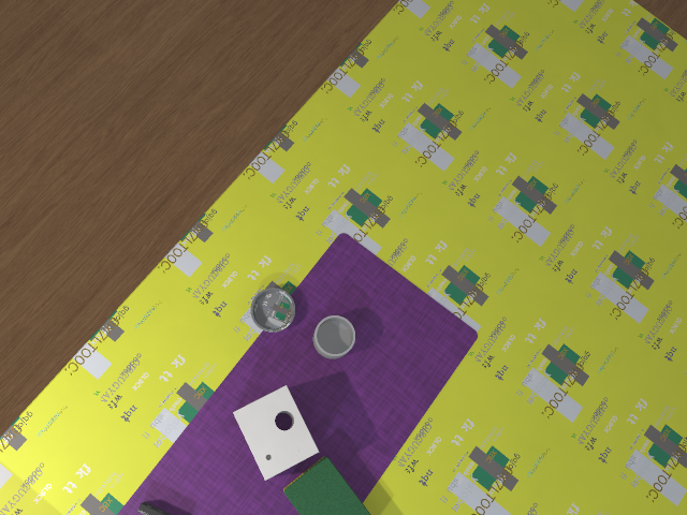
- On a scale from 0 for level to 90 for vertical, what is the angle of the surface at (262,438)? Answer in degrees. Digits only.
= 0
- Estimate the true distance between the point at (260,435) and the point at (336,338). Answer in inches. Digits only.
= 7.2
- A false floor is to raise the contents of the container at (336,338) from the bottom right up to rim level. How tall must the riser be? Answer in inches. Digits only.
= 1.1
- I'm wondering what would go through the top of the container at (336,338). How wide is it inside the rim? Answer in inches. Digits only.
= 2.0
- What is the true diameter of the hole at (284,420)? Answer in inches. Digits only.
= 1.0
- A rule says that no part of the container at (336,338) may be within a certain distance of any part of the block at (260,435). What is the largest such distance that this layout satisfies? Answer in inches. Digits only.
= 2.7
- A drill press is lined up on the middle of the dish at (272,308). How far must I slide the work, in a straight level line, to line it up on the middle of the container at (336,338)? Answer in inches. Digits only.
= 3.7
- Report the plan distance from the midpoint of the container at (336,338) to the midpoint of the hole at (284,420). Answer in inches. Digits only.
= 5.3
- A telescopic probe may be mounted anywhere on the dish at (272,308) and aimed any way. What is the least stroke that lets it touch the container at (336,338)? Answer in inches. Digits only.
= 1.4
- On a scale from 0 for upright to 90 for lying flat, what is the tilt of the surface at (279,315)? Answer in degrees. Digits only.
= 90
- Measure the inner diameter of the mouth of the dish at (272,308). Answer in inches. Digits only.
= 2.3
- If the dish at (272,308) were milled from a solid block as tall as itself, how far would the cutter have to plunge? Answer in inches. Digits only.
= 0.6
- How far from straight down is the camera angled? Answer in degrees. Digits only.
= 15
